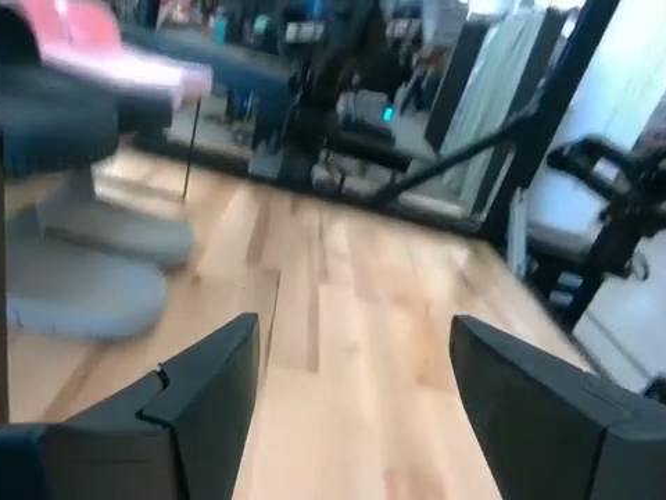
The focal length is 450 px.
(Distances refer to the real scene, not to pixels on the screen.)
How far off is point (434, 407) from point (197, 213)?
1.020 ft

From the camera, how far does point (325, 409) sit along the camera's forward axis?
0.987 ft

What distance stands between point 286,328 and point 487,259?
0.344 m

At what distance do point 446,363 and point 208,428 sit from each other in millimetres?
337

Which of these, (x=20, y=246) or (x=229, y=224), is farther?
(x=229, y=224)

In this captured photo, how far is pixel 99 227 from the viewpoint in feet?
1.339

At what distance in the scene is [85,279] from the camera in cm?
34.1

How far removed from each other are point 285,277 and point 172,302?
0.367 ft

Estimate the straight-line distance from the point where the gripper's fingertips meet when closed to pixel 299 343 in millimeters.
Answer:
249

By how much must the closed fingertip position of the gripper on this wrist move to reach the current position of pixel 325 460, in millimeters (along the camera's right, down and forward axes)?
(-11, 106, 157)

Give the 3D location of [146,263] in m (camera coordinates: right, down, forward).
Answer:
(-0.161, 0.011, 0.381)

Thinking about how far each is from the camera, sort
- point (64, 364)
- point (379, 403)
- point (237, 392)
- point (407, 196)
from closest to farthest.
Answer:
1. point (237, 392)
2. point (64, 364)
3. point (379, 403)
4. point (407, 196)

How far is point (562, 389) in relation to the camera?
0.227 ft

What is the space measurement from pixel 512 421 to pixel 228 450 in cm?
5.1

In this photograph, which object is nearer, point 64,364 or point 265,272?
point 64,364

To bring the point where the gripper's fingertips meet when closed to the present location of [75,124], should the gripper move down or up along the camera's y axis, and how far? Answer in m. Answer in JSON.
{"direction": "up", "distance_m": 0.080}

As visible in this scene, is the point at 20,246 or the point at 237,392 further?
the point at 20,246

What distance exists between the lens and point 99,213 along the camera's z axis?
1.408 feet

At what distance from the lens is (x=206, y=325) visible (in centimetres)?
33.8

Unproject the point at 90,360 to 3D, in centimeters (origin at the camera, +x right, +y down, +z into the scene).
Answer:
(-15.5, 7.1, 28.0)

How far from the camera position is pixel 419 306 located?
17.58 inches

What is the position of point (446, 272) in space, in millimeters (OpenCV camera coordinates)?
(130, 27, 524)

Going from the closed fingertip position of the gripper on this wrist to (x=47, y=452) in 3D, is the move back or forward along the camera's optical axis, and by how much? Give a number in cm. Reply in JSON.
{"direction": "back", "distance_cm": 7.5}

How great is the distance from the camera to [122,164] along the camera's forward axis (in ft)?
1.762

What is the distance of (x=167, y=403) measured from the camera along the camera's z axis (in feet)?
0.204

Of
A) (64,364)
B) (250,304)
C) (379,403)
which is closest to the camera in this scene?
(64,364)

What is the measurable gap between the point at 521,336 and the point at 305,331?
0.735ft
